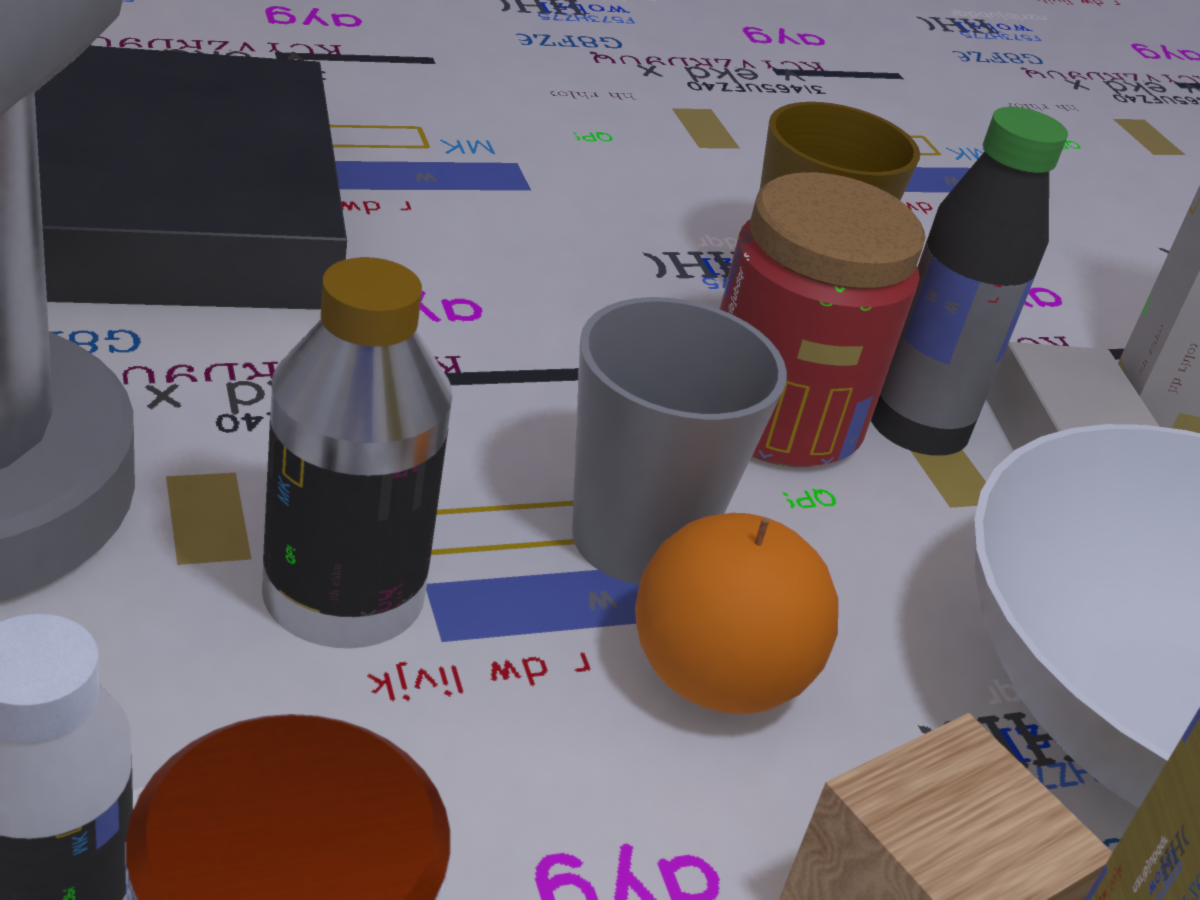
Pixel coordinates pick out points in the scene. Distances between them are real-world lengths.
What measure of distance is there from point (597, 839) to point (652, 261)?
14.11 inches

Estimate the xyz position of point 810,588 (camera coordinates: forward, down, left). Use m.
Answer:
(0.498, 0.045, -0.069)

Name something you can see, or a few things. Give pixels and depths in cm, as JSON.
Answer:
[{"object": "bottle", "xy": [355, 463], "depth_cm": 47.2}]

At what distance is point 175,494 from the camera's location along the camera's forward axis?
56.8 cm

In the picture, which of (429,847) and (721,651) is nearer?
(429,847)

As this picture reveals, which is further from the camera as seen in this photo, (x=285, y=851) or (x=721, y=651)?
(x=721, y=651)

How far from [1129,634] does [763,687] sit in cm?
17.9

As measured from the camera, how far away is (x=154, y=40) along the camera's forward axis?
86.0 centimetres

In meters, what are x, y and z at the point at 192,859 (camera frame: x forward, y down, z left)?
(0.303, 0.081, 0.081)

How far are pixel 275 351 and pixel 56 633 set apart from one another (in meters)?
0.287

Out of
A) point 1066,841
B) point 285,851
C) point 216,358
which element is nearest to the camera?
point 285,851

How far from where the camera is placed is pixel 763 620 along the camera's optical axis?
488 millimetres

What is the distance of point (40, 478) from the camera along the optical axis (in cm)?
51.0

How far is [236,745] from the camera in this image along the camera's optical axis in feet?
1.074

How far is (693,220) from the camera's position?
802mm

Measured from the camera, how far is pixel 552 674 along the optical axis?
0.528 meters

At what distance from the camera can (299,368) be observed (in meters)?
0.472

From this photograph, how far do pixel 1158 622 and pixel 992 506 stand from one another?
0.100m
